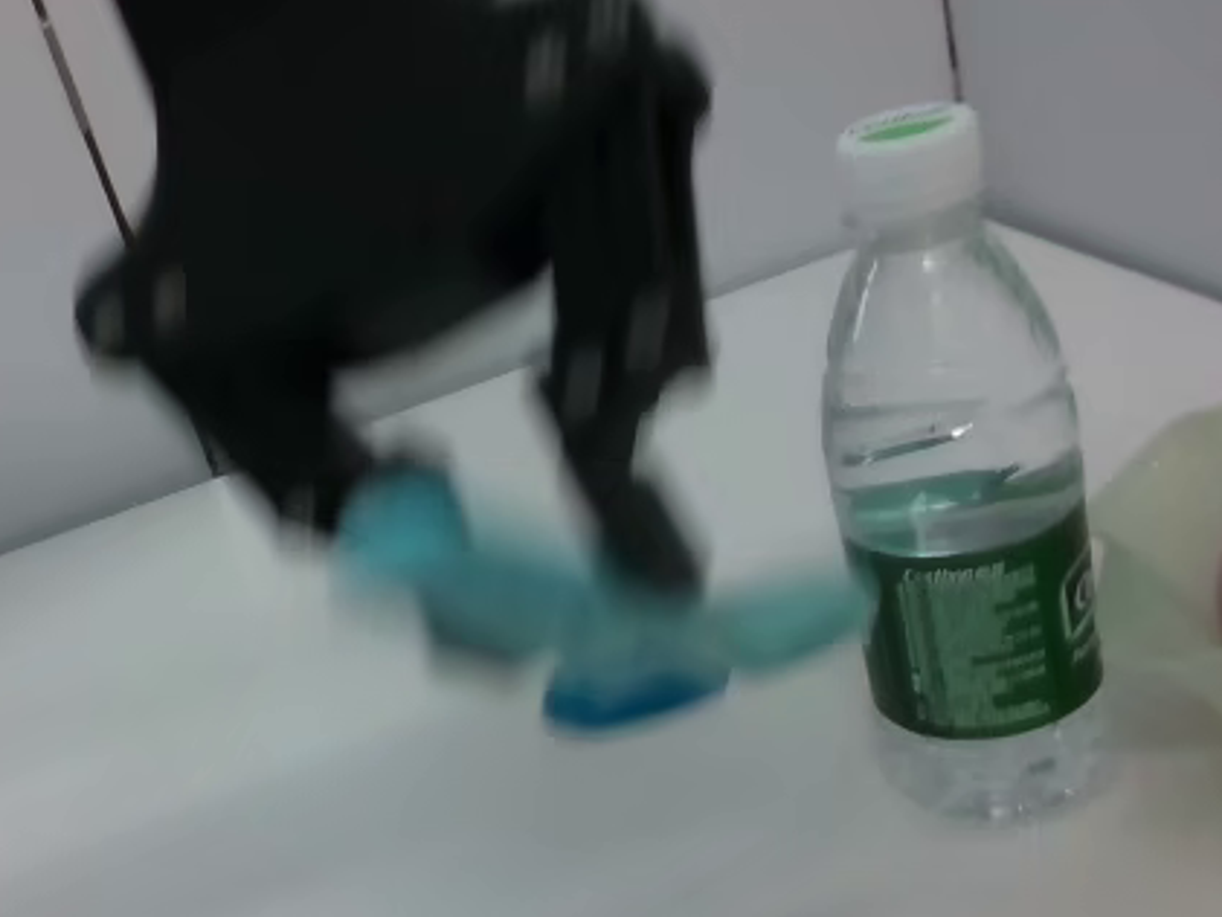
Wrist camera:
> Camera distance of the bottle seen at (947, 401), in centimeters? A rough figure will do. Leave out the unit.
41
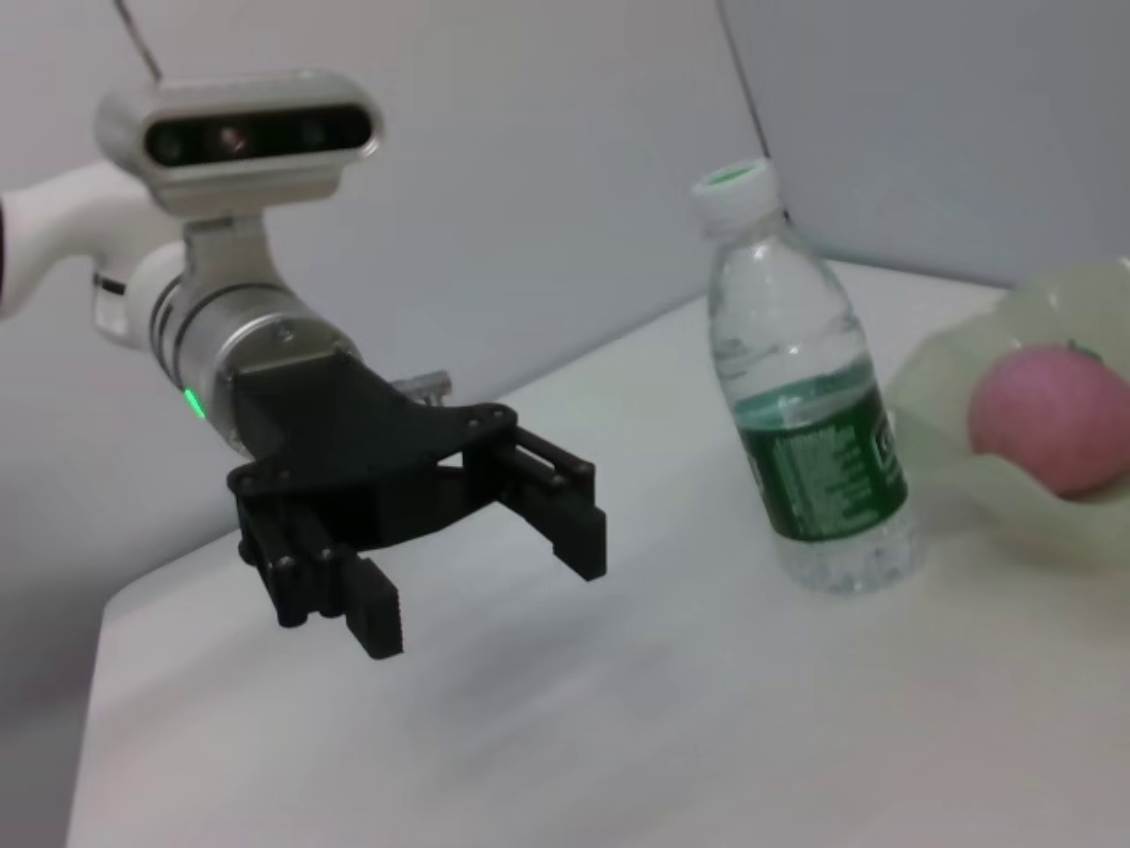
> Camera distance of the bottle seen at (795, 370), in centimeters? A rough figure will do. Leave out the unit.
41
